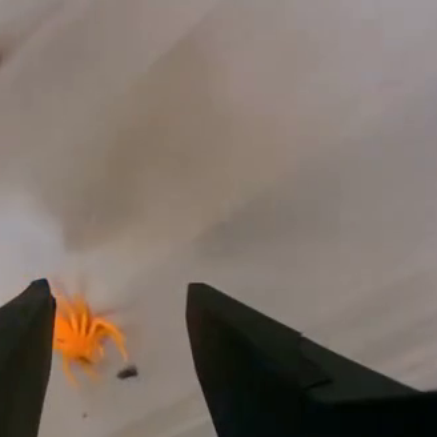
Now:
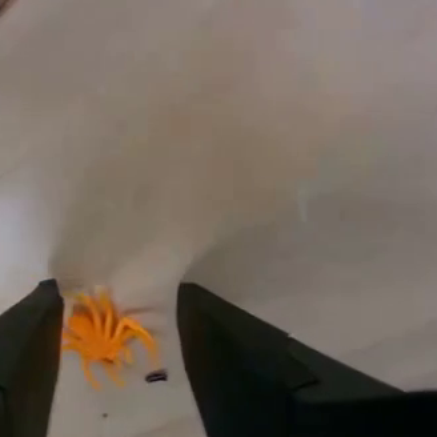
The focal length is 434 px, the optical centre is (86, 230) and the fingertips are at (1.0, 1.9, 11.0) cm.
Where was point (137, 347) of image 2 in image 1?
[109, 344]
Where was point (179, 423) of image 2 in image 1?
[148, 418]
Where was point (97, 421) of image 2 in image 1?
[78, 421]
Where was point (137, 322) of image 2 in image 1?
[109, 321]
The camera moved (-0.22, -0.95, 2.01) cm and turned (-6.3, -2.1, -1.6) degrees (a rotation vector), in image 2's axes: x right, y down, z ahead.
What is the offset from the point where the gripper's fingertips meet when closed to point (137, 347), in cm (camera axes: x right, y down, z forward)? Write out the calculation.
In image 1: (109, 344)
Lens distortion: small
Corrected for the turn = (109, 344) rotated by (6.3, 2.1, 1.6) degrees = (122, 295)
Shift in y = 295 − 347 = -52 px
Pixels from centre = 295 − 230 = 65 px
Depth = (focal length × move down − pixels from centre × move ahead) ÷ shift = (434 × (-0.95) − 65 × 2.01) ÷ (-52) = (-412.3 − 130.65) ÷ (-52) = -542.95 ÷ (-52) = 10.4 cm
Right of the camera = (x − centre x) × depth ÷ focal length = (137 − 86) × 10.4 ÷ 434 = 1.2 cm
Down from the camera = (y − centre y) × depth ÷ focal length = (347 − 230) × 10.4 ÷ 434 = 2.8 cm
Offset = (right, down, depth) − fingertips = (1.2, 2.8, 10.4) − (1.0, 1.9, 11.0) = (0.2, 0.9, -0.6) cm
Between the fingers? yes
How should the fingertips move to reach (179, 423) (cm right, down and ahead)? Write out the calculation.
In image 1: (148, 418)
Lens distortion: small
Corrected for the turn = (148, 418) rotated by (6.3, 2.1, 1.6) degrees = (157, 366)
Shift in y = 366 − 423 = -57 px
Pixels from centre = 366 − 230 = 136 px
Depth = (focal length × move down − pixels from centre × move ahead) ÷ shift = (434 × (-0.95) − 136 × 2.01) ÷ (-57) = (-412.3 − 273.36) ÷ (-57) = -685.66 ÷ (-57) = 12.0 cm
Right of the camera = (x − centre x) × depth ÷ focal length = (179 − 86) × 12.0 ÷ 434 = 2.6 cm
Down from the camera = (y − centre y) × depth ÷ focal length = (423 − 230) × 12.0 ÷ 434 = 5.3 cm
Offset = (right, down, depth) − fingertips = (2.6, 5.3, 12.0) − (1.0, 1.9, 11.0) = (1.6, 3.4, 1.0) cm
Between the fingers? no
